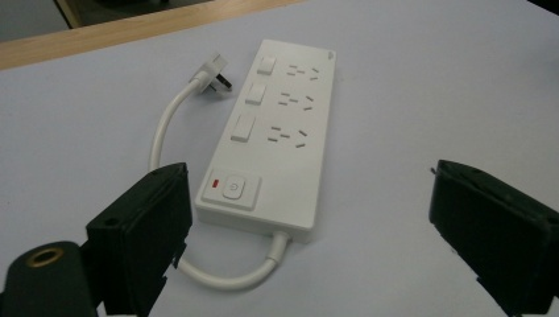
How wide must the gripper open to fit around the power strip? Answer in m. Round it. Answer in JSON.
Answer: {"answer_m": 0.08}
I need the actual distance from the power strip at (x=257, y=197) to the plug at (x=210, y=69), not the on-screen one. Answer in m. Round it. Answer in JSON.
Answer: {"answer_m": 0.14}
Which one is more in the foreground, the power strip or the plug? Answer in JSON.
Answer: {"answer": "power strip"}
